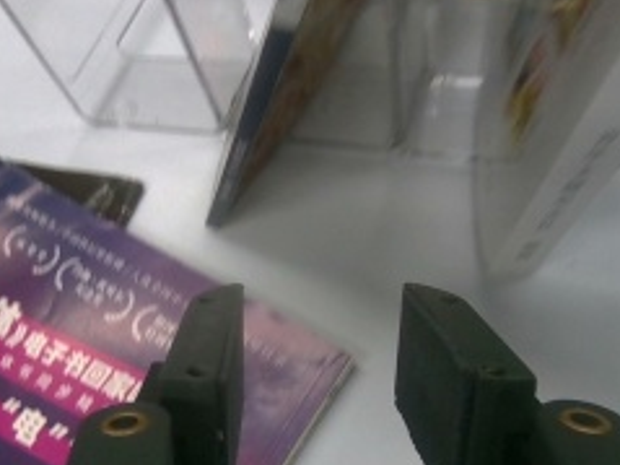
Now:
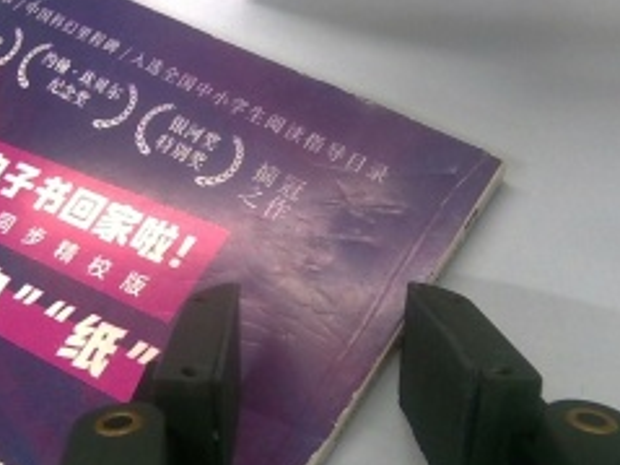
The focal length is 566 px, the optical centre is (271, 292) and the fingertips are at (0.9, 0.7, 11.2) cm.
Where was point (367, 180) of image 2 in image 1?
[273, 364]
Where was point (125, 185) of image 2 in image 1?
[124, 360]
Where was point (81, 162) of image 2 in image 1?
[96, 342]
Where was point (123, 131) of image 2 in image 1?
[124, 323]
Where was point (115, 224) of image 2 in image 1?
[117, 385]
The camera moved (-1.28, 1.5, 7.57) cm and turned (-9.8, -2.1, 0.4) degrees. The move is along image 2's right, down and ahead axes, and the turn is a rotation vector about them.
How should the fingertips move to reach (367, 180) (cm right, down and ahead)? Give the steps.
Same point in image 1: (273, 364)
Lens distortion: small
Corrected for the turn = (273, 364) rotated by (9.8, 2.1, -0.4) degrees = (294, 267)
Shift in y = 267 − 180 = 87 px
Pixels from centre = 267 − 292 = -25 px
Depth = (focal length × move down − pixels from centre × move ahead) / shift = (566 × 1.5 − (-25) × 7.57) / 87 = (849 − (-189.25)) / 87 = 1038.25 / 87 = 11.9 cm
Right of the camera = (x − centre x) × depth / focal length = (367 − 271) × 11.9 / 566 = 2.0 cm
Down from the camera = (y − centre y) × depth / focal length = (180 − 292) × 11.9 / 566 = -2.4 cm
Offset = (right, down, depth) − fingertips = (2.0, -2.4, 11.9) − (0.9, 0.7, 11.2) = (1.1, -3.1, 0.7) cm
Between the fingers? no
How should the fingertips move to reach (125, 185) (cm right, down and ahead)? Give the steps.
Same point in image 1: (124, 360)
Lens distortion: small
Corrected for the turn = (124, 360) rotated by (9.8, 2.1, -0.4) degrees = (147, 264)
Shift in y = 264 − 185 = 79 px
Pixels from centre = 264 − 292 = -28 px
Depth = (focal length × move down − pixels from centre × move ahead) / shift = (566 × 1.5 − (-28) × 7.57) / 79 = (849 − (-211.96)) / 79 = 1060.96 / 79 = 13.4 cm
Right of the camera = (x − centre x) × depth / focal length = (125 − 271) × 13.4 / 566 = -3.5 cm
Down from the camera = (y − centre y) × depth / focal length = (185 − 292) × 13.4 / 566 = -2.5 cm
Offset = (right, down, depth) − fingertips = (-3.5, -2.5, 13.4) − (0.9, 0.7, 11.2) = (-4.4, -3.2, 2.2) cm
Between the fingers? no
